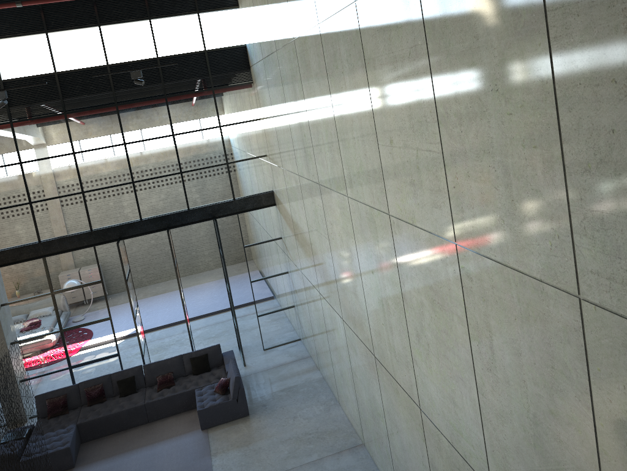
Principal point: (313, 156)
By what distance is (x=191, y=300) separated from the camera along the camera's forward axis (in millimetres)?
17401

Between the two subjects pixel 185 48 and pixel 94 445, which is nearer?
pixel 94 445

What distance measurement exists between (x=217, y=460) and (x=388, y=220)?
248 inches

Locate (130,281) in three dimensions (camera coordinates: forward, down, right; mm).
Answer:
(12381, 2860, -4226)

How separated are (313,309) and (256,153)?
3925 millimetres

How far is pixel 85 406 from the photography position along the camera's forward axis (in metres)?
11.2

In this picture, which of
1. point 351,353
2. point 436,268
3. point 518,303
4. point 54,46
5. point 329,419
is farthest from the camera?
point 54,46

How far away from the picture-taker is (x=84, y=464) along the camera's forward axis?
32.6ft

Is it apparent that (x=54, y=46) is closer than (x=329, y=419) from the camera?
No

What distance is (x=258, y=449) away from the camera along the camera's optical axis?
31.2 feet

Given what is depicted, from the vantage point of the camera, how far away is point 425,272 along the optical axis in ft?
17.1

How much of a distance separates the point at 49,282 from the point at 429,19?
35.7 feet

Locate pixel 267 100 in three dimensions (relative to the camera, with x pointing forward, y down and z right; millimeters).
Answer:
(11358, -1195, -964)

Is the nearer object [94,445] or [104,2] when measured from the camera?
[94,445]

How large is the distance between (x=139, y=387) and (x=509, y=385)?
9.58 m

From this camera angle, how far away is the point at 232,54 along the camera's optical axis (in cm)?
1257

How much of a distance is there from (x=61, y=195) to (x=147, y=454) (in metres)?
5.56

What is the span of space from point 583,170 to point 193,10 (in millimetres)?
10795

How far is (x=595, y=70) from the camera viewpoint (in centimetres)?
269

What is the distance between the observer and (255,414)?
34.8 ft

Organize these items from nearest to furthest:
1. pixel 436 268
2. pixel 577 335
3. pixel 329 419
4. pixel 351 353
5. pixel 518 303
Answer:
pixel 577 335 → pixel 518 303 → pixel 436 268 → pixel 351 353 → pixel 329 419

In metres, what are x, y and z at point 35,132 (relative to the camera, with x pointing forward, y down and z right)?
(11.59, -0.52, -6.00)

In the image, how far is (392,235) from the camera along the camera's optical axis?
5883mm
